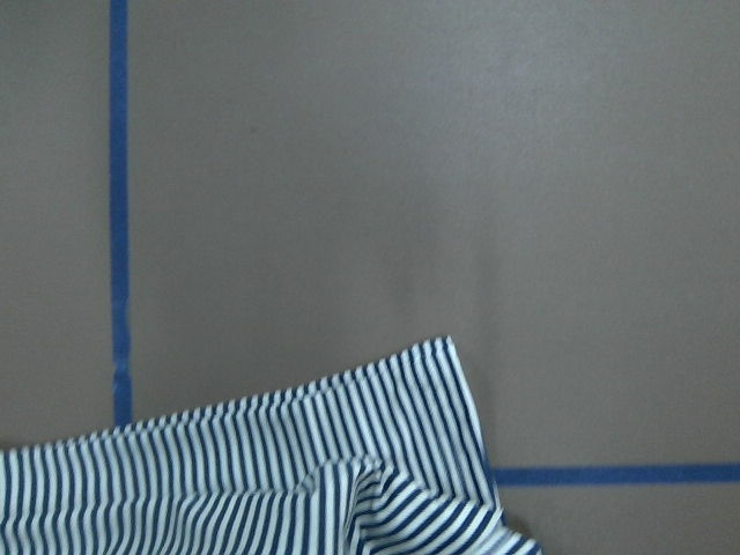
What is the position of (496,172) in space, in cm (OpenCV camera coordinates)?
(6.5, -5.3, 27.6)

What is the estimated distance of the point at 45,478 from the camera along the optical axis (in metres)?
0.265

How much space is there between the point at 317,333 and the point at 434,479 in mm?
90

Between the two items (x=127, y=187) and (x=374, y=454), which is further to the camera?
(x=127, y=187)

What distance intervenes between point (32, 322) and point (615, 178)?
0.307 meters

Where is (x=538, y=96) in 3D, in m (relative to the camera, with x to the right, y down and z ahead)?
(0.087, -0.094, 0.279)

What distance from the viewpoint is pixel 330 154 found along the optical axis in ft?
0.915

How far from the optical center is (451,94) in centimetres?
28.0

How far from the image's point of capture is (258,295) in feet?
0.892

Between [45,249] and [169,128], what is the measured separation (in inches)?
3.50

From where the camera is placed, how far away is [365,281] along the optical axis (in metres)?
0.271

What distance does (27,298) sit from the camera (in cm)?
27.3

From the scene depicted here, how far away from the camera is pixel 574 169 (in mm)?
275

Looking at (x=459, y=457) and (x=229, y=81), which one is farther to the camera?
(x=229, y=81)

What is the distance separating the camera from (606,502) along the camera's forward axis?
26.1 cm

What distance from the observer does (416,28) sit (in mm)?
284

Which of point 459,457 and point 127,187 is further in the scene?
point 127,187

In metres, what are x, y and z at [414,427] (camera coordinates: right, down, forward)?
(0.021, 0.073, 0.258)

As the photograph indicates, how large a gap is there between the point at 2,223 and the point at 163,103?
104mm

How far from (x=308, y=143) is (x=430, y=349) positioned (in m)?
0.124

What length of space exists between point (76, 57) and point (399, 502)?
0.284 metres
